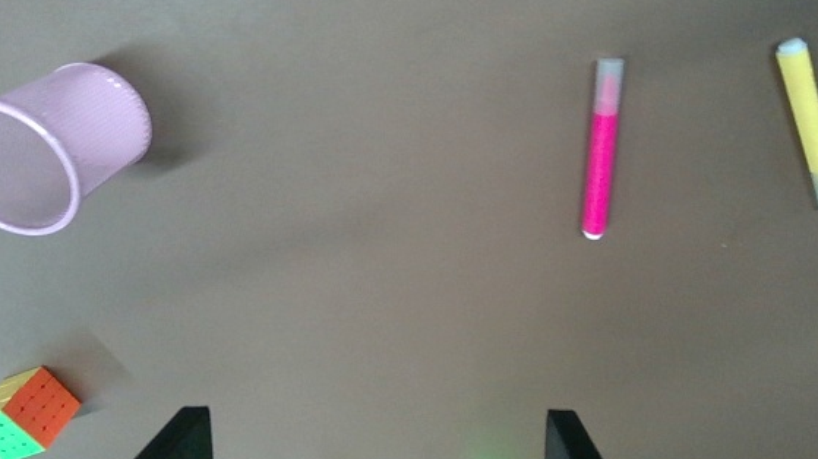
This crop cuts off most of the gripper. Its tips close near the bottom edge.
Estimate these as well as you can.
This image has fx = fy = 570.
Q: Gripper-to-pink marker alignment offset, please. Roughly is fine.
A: right by 0.14 m and up by 0.11 m
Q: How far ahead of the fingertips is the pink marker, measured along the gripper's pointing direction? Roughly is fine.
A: 0.23 m
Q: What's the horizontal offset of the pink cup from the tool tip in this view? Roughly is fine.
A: left by 0.27 m
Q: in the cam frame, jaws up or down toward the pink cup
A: up
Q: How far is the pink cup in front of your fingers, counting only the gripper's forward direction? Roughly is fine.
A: 0.24 m
